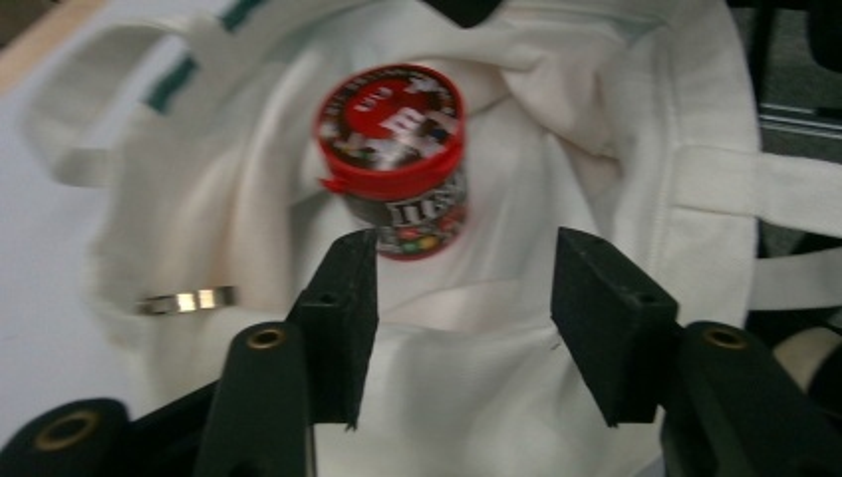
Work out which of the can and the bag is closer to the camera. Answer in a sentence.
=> The can is closer.
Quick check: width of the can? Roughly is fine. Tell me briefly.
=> 2 inches, roughly.
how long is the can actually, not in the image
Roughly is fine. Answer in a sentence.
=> It's about 4 inches long.
